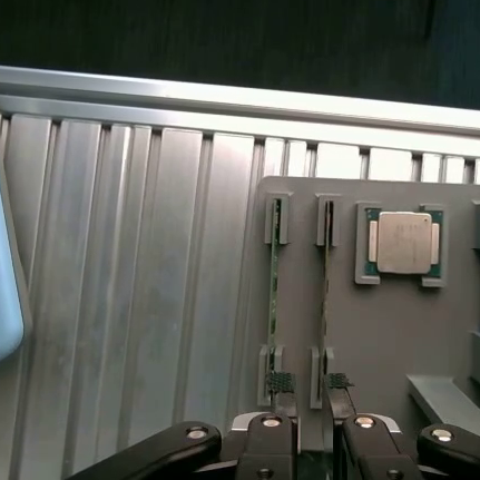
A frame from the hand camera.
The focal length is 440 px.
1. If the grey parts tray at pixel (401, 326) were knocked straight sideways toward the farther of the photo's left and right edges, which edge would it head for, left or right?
left
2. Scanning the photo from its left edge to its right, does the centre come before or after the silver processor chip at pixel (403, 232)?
before
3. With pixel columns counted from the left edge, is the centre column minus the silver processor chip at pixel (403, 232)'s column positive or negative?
negative
